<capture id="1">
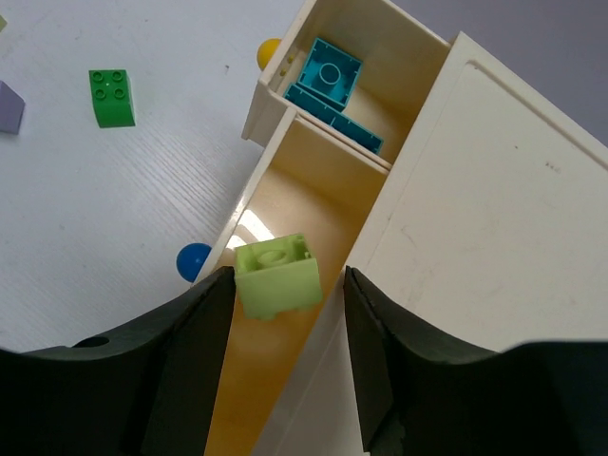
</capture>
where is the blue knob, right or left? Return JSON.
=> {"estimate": "left"}
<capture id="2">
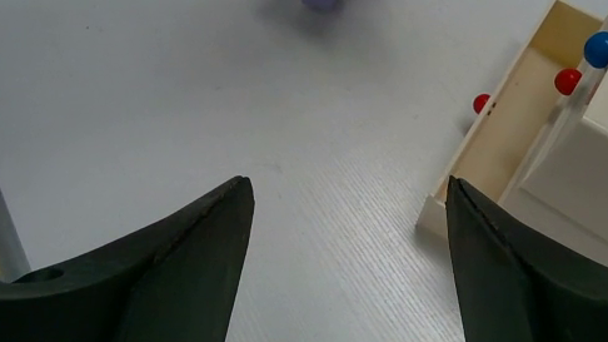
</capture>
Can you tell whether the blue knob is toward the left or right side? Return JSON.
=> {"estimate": "right"}
